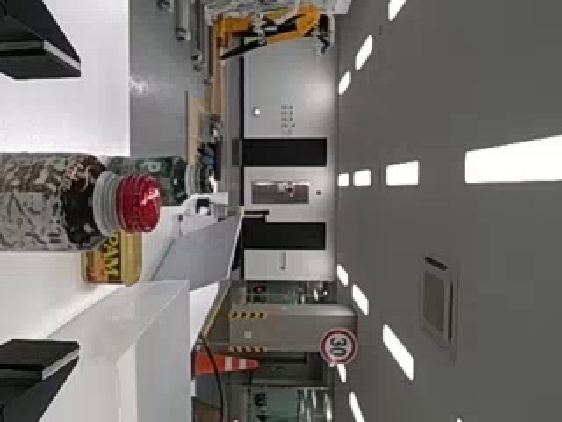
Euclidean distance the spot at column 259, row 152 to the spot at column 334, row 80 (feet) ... 6.8
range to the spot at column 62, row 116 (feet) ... 1.2
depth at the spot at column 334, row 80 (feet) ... 23.7
